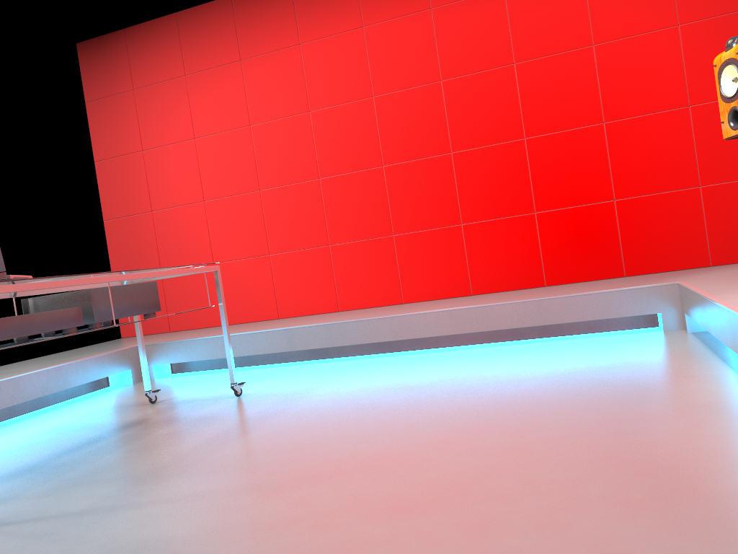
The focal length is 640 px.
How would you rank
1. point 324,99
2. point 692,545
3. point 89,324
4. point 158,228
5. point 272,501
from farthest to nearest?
point 158,228 > point 324,99 > point 89,324 > point 272,501 > point 692,545

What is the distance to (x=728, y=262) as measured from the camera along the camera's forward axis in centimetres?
393

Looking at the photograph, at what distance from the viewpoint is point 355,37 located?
4.59 meters

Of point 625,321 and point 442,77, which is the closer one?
point 625,321

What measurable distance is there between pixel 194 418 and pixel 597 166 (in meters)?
2.92

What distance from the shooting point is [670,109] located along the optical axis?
3.98m

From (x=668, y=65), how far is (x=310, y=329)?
2760mm

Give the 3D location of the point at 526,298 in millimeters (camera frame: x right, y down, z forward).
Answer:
(899, 121, 3649)

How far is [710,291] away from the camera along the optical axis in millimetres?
2702

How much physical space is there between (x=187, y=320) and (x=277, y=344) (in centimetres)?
145

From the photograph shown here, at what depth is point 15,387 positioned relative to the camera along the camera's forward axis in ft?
11.3

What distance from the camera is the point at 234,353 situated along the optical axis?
4153 mm

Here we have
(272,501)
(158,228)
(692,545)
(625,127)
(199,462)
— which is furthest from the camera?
(158,228)

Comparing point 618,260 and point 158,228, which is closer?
point 618,260

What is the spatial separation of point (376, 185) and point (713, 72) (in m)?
2.24

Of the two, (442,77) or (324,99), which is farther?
(324,99)

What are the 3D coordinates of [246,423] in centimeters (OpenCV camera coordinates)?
(-50, 60, 261)

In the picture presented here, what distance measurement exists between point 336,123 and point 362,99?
255mm

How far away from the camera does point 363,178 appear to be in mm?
4636

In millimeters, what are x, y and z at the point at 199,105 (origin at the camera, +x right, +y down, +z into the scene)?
(-1328, -1345, 5023)

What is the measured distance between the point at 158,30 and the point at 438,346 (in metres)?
3.40

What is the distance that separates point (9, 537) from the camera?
1.68 meters

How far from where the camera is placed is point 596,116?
4115 mm
